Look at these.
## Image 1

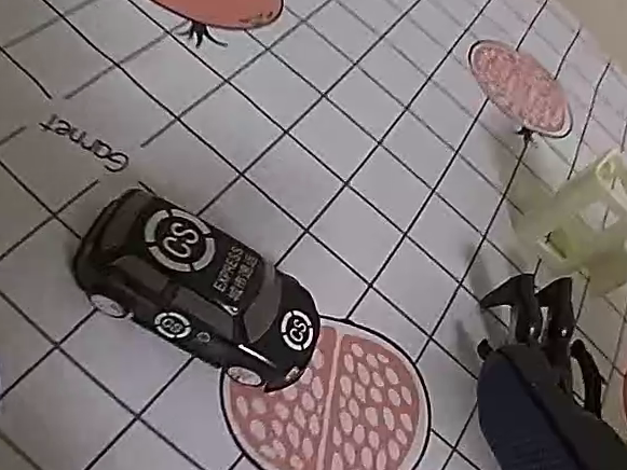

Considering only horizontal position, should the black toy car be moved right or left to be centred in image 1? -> Right
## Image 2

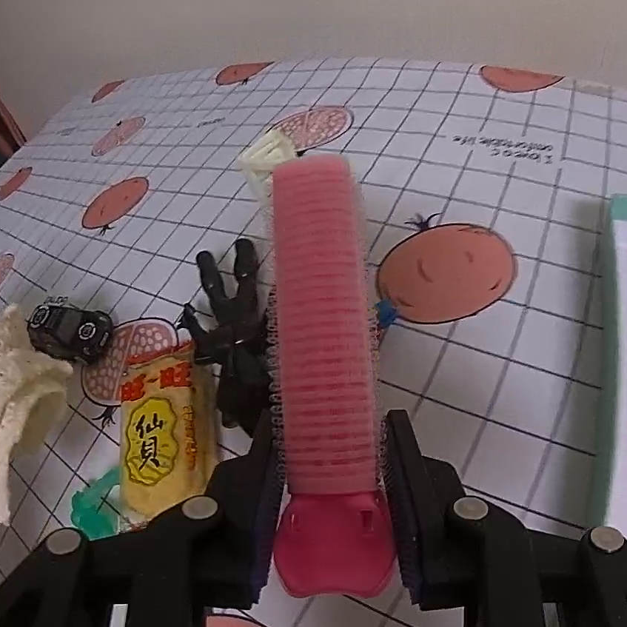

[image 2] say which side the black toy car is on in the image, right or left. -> Left
